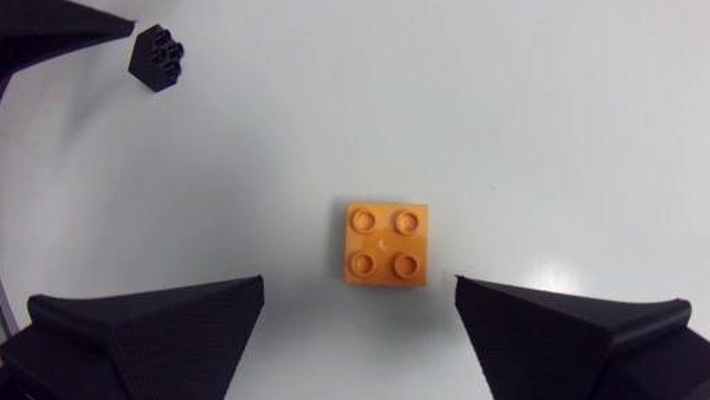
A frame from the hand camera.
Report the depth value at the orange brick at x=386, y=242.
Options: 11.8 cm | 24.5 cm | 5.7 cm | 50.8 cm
11.8 cm
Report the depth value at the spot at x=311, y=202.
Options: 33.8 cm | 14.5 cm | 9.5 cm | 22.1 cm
14.5 cm
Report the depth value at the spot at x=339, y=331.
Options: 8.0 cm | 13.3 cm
13.3 cm
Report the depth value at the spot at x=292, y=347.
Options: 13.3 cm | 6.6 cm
13.3 cm
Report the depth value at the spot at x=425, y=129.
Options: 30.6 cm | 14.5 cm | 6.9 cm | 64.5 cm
14.5 cm
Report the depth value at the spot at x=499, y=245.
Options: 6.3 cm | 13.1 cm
13.1 cm
